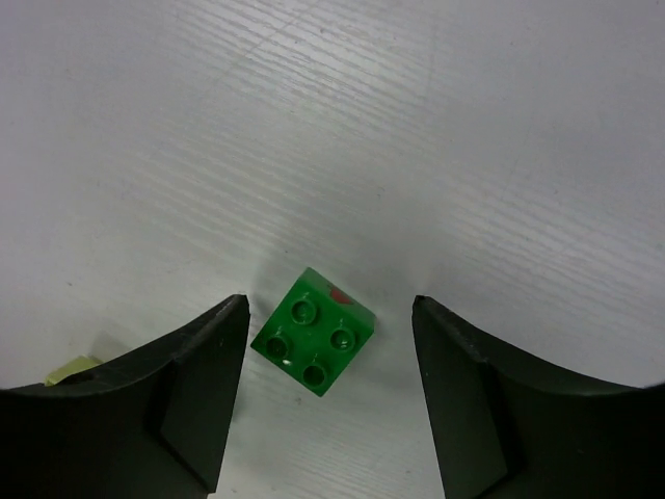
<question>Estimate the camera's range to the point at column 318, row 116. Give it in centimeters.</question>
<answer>It's 14.6cm away.</answer>
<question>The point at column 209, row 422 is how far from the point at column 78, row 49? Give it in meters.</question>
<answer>That's roughly 0.142m.</answer>
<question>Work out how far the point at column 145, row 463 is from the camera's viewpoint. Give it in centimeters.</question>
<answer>Around 7.2cm.</answer>
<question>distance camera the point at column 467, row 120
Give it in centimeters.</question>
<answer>It's 14.0cm away.</answer>
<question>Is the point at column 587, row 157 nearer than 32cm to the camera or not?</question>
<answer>yes</answer>
